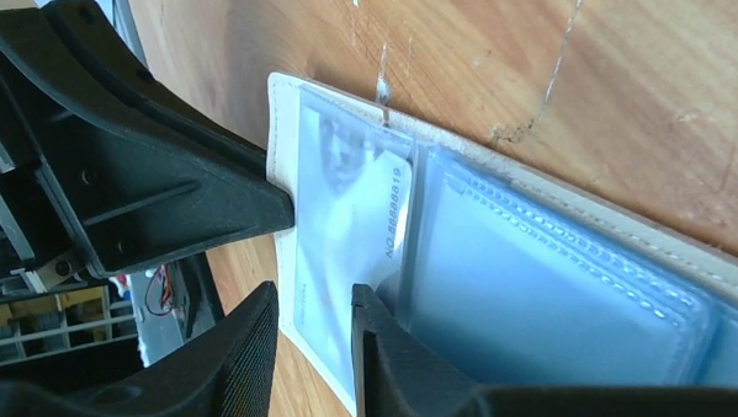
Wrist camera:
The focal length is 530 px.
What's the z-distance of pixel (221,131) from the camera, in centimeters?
19.3 cm
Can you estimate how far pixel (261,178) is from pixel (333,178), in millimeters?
37 mm
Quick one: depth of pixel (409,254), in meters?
0.133 m
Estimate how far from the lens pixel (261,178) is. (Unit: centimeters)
18.3 cm
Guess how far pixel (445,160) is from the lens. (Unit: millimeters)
118 mm
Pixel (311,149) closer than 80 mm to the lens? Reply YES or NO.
NO
